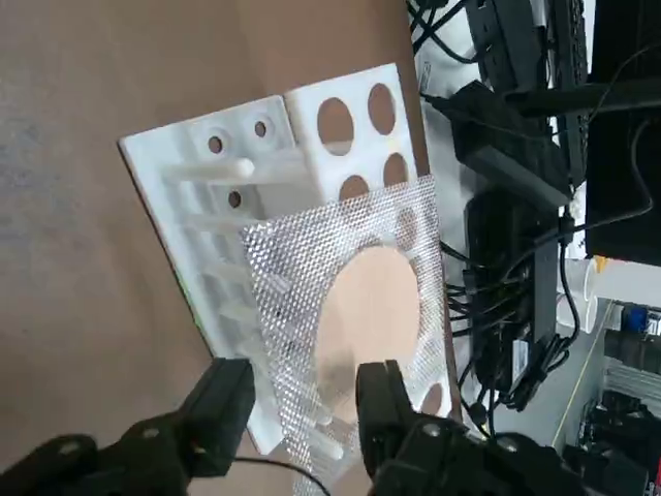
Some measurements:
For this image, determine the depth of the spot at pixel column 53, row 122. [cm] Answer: 17.2 cm
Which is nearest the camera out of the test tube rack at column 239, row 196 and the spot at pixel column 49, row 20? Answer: The spot at pixel column 49, row 20
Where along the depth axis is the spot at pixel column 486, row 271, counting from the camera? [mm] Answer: 471 mm
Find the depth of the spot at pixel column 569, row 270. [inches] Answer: 25.6 in
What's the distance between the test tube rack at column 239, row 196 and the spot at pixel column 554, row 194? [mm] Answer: 381 mm
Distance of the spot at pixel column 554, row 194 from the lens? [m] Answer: 0.459 m
